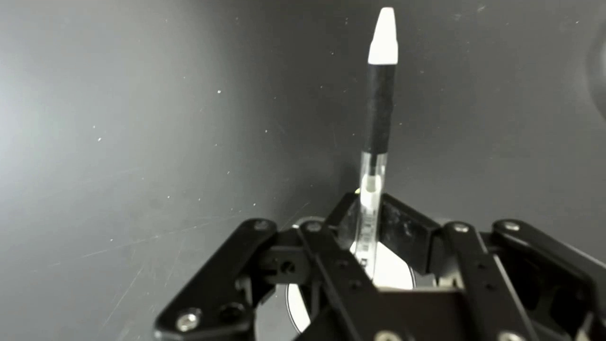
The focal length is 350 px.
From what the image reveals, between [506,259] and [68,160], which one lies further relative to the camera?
[68,160]

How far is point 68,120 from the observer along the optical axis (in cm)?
32.9

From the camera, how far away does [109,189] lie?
0.329 metres

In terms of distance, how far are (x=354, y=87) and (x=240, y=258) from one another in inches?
10.82

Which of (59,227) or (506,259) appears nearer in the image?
(506,259)

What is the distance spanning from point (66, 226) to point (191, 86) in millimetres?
175

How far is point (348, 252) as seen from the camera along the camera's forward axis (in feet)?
0.342

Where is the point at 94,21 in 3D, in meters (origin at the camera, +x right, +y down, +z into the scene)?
(-0.203, -0.145, 0.335)

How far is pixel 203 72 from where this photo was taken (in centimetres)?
33.9

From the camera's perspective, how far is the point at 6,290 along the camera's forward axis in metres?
0.319

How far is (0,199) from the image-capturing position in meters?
0.323

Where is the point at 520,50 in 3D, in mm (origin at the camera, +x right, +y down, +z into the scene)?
(222, -126, 359)

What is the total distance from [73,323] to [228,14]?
0.327 metres

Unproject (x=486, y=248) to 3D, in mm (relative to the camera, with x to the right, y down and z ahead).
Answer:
(55, 23, 106)

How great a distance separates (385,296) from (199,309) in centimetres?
4.6

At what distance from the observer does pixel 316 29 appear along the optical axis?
34.7cm

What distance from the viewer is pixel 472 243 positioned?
0.107 m

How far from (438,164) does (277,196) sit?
0.539 ft

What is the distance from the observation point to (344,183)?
34.3 centimetres

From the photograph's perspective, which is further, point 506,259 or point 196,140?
point 196,140

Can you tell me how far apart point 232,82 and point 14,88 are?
203 millimetres
